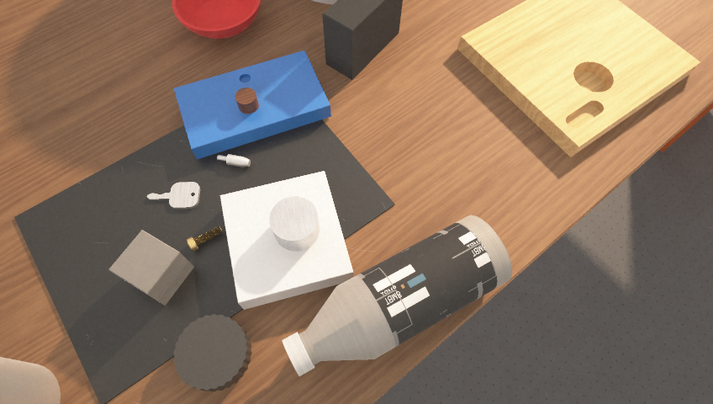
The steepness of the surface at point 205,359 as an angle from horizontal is 0°.
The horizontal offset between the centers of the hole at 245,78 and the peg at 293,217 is 186 millimeters.
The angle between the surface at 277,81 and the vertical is 90°.
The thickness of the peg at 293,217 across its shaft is 41 millimeters.
